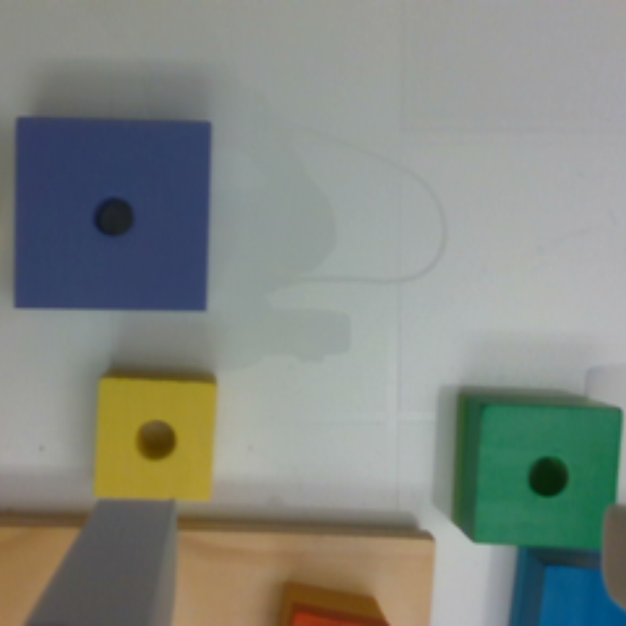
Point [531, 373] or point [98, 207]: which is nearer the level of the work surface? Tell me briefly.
It's point [531, 373].
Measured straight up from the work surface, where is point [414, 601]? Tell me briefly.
Its height is 1.8 centimetres.
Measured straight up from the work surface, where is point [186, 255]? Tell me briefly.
It's 2.8 centimetres up.
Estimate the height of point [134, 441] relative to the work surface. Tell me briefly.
Its height is 3.0 centimetres.
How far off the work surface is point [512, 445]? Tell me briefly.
It's 3.0 centimetres up.
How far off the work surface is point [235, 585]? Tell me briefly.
It's 1.7 centimetres up.
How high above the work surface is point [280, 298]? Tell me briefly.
It's 0.0 centimetres up.
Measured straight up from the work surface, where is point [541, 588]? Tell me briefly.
It's 2.7 centimetres up.
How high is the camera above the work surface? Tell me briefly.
It's 36.1 centimetres up.
